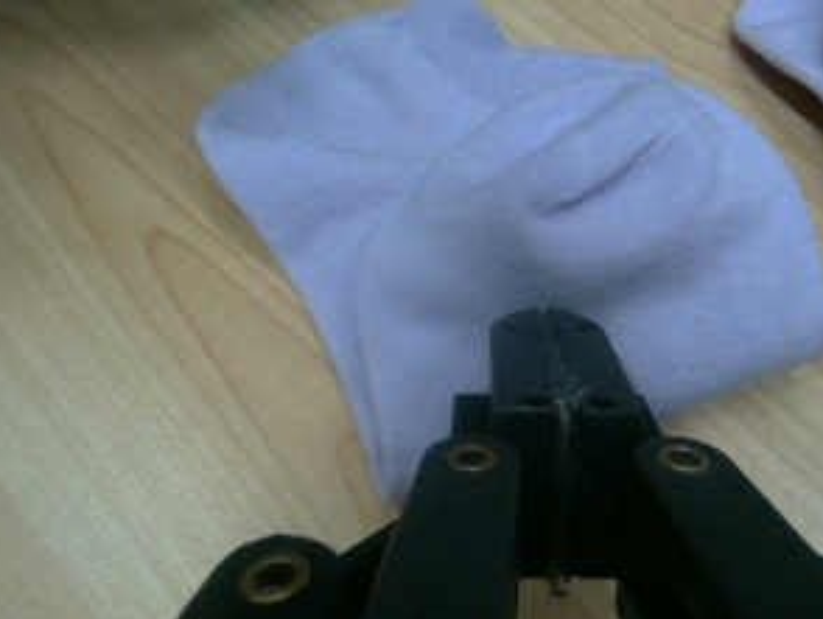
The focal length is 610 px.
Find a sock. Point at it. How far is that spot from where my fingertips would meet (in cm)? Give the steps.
Where the fingertips would meet: pixel (528, 382), depth ≈ 11.2 cm
Sock: pixel (611, 208), depth ≈ 9.0 cm
Forward = object depth − fingertip depth = 9.0 − 11.2 = -2.2 cm
Right of the fingertips ≈ 1.1 cm
Down from the fingertips ≈ -2.7 cm
Distance = √(forward² + right² + down²) = √((-2.2)² + 1.1² + (-2.7)²) = 3.7 cm
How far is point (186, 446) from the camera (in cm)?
10.8
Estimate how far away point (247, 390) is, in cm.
11.2
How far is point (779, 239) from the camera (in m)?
0.093
